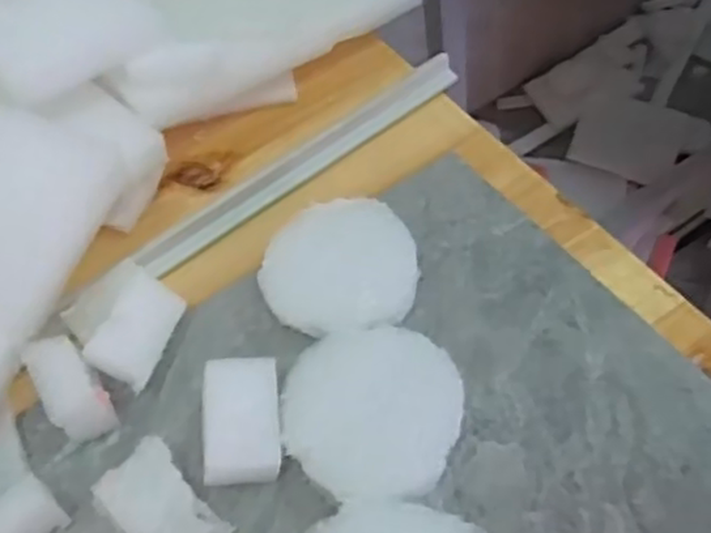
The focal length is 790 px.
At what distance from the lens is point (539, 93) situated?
1.417m

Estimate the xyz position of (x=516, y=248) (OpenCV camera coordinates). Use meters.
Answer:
(0.084, -0.009, 0.410)

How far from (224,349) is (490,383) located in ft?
0.432

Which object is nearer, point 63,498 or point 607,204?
point 63,498

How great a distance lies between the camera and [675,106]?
1.344m

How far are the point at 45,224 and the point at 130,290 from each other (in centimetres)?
5.1

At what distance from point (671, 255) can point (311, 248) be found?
0.991m

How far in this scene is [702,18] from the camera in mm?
1438

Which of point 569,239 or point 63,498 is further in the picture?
point 569,239

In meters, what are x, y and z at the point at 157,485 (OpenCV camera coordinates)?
(-0.084, 0.093, 0.337)

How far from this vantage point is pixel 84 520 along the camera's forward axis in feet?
1.158

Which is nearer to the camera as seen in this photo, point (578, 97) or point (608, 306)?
point (608, 306)

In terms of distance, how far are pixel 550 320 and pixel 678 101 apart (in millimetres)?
1121

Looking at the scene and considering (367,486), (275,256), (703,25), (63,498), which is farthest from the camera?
(703,25)

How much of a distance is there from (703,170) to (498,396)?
99.1 cm

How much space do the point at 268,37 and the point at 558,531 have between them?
0.324 metres

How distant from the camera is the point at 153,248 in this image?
17.17 inches

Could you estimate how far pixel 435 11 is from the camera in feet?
3.184

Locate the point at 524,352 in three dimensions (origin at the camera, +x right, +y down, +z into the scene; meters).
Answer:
(0.080, 0.041, 0.372)

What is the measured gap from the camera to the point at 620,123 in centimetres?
132.5

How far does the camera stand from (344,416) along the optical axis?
342mm

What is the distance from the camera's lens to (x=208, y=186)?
0.477m

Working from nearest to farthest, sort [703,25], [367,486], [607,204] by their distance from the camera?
1. [367,486]
2. [607,204]
3. [703,25]
